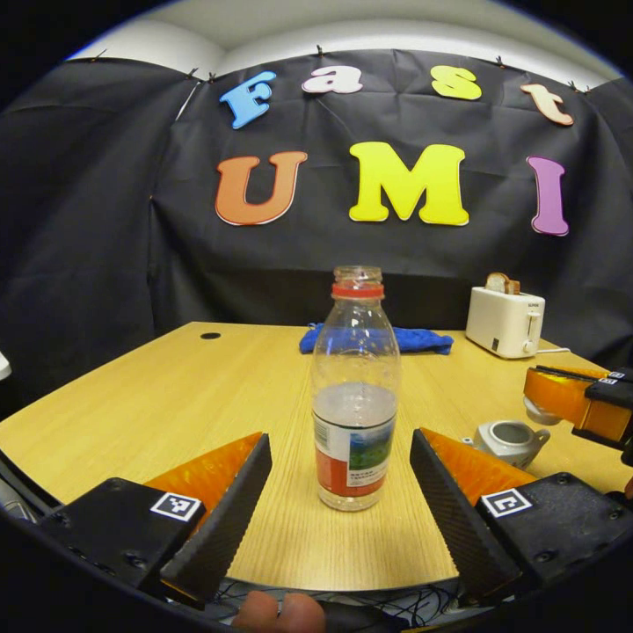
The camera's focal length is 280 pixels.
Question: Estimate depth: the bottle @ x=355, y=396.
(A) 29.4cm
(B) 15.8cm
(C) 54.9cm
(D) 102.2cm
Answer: (B) 15.8cm

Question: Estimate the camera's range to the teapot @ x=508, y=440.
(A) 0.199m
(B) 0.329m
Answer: (A) 0.199m

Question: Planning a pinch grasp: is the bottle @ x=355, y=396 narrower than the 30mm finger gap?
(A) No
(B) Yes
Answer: (A) No

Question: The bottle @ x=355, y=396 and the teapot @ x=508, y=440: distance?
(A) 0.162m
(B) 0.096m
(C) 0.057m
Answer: (A) 0.162m

